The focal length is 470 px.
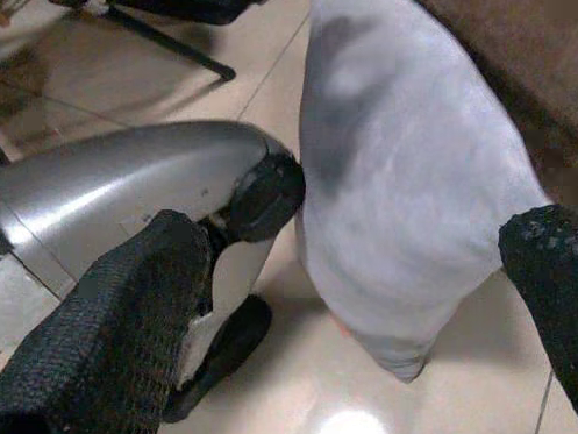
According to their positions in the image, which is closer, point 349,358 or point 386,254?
point 386,254

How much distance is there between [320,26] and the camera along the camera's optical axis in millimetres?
350

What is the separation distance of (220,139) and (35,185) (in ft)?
0.432

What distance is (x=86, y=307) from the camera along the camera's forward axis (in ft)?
0.228

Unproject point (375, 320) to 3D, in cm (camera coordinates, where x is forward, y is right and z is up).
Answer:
(41.9, 7.8, -9.3)

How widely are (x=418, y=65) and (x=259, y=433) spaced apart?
0.489 meters

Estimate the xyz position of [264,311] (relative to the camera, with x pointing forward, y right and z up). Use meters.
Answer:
(0.652, -0.032, -0.129)

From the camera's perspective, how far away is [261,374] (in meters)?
0.624

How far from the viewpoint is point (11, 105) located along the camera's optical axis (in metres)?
1.020

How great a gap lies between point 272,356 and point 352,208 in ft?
1.169

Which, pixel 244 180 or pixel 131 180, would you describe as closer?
pixel 131 180

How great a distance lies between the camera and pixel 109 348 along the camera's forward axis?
0.066 m

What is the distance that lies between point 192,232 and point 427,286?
0.260m

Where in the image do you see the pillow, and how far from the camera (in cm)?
(398,170), 29.2 cm

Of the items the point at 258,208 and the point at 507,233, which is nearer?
the point at 507,233

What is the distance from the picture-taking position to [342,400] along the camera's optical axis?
58.8 cm

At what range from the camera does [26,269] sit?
0.903 feet

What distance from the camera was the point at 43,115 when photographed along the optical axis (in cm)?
97.1
